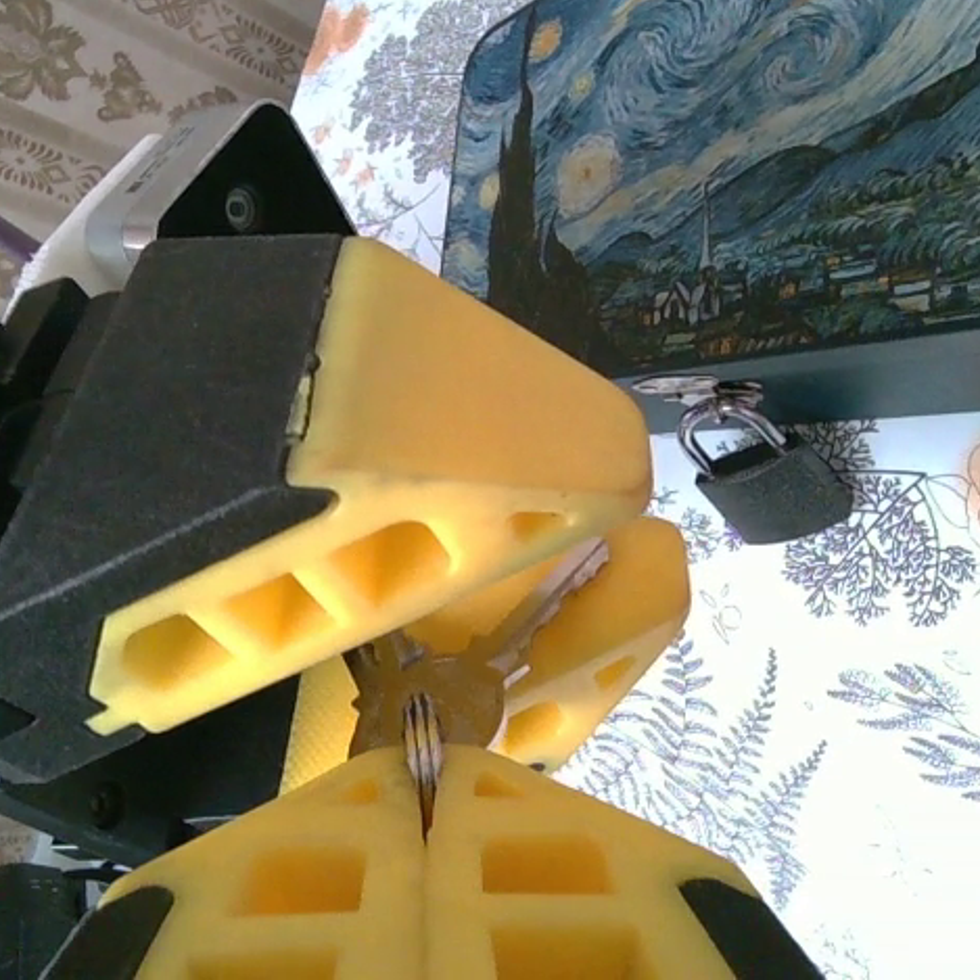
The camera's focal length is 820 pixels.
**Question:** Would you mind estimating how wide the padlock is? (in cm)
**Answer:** 3.0 cm.

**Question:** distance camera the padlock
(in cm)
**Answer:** 22.1 cm.

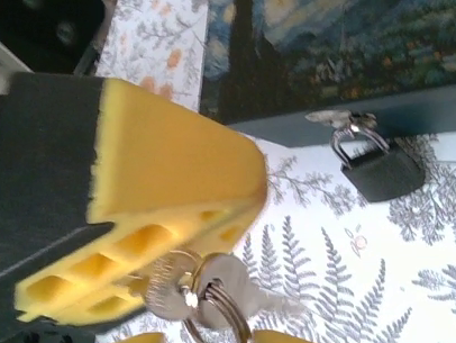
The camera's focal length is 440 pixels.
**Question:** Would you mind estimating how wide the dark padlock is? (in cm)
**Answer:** 3.0 cm.

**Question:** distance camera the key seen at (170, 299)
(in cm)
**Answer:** 9.9 cm.

